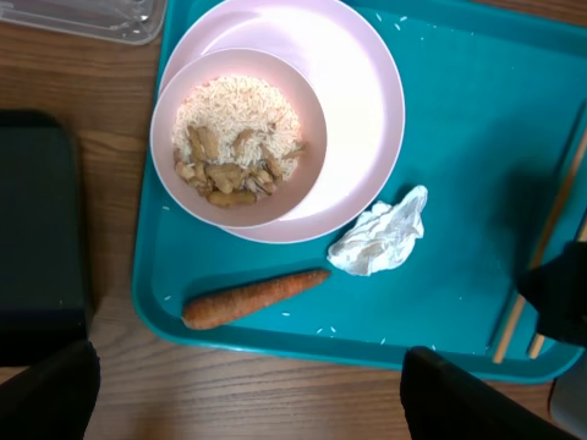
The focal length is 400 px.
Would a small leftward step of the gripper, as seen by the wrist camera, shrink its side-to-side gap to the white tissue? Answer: no
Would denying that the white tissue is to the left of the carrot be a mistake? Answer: no
